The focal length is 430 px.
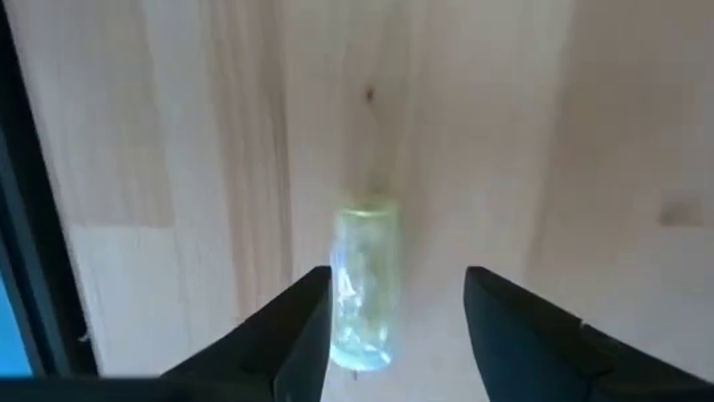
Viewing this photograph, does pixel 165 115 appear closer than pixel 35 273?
Yes

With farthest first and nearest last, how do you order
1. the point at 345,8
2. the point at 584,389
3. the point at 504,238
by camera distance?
the point at 504,238, the point at 345,8, the point at 584,389

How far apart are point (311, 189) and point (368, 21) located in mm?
61

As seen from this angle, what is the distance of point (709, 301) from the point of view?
170mm

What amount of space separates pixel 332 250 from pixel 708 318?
0.156 m

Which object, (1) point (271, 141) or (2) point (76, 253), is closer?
(1) point (271, 141)

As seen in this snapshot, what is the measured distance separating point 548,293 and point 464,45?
0.334 feet

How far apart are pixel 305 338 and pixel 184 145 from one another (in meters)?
0.111

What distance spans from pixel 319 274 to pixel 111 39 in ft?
0.377

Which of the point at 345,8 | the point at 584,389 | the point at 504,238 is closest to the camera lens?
the point at 584,389

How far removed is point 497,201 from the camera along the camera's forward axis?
0.525 feet

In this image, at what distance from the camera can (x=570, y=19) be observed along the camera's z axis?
0.138 metres

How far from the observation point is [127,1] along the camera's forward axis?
0.144 m

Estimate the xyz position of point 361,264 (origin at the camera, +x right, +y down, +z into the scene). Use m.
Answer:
(0.002, 0.024, 0.163)

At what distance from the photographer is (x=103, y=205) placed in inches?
6.70

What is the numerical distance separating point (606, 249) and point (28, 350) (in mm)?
252

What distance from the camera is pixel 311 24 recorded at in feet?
0.468

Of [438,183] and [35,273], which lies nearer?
[438,183]

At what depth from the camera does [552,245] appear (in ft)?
0.540

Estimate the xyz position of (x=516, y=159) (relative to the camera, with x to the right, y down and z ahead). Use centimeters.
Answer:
(5.7, -1.5, 15.4)

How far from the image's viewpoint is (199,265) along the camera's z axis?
17.7 centimetres

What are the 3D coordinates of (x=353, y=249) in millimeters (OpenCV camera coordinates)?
(-1, 18, 163)

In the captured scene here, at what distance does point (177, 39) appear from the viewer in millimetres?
147
